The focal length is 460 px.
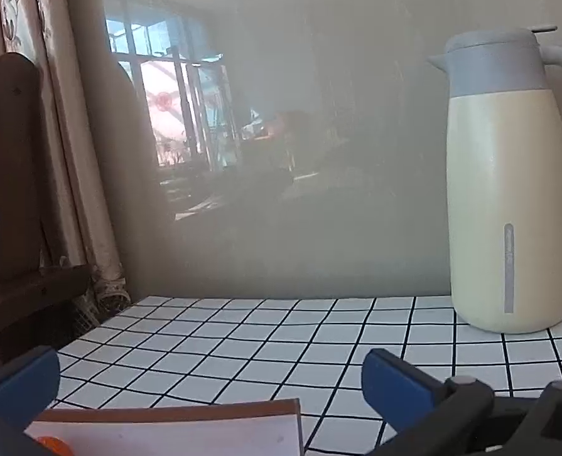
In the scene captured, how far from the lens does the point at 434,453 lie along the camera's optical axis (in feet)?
0.218

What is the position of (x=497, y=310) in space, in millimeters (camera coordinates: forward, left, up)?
(390, -198, -73)

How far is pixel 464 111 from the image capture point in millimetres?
387

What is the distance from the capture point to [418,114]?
511 millimetres

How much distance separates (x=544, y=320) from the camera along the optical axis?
37.8 centimetres

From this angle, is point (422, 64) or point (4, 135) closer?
point (422, 64)

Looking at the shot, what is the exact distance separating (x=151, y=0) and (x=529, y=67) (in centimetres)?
50.1

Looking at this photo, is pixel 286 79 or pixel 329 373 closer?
pixel 329 373

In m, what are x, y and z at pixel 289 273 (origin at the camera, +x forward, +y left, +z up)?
(0.609, -0.012, -0.059)

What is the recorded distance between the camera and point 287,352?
1.437 ft

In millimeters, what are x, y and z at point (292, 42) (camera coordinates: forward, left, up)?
(542, -19, 226)

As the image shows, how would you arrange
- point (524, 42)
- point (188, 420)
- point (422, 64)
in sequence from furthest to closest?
point (422, 64) > point (524, 42) > point (188, 420)

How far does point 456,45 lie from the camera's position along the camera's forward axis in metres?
0.381

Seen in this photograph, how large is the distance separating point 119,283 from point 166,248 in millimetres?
99

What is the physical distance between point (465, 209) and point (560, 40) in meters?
0.248

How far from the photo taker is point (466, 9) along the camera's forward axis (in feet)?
1.514

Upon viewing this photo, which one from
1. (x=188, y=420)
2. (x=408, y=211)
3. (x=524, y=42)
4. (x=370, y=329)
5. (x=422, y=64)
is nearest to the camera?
(x=188, y=420)

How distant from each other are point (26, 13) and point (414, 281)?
68.1 cm

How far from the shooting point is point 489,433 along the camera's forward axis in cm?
8.1

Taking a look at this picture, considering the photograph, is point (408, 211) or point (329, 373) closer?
point (329, 373)

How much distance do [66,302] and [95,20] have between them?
1.405ft

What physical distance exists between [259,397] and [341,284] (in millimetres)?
252

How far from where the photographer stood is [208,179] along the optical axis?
623 millimetres
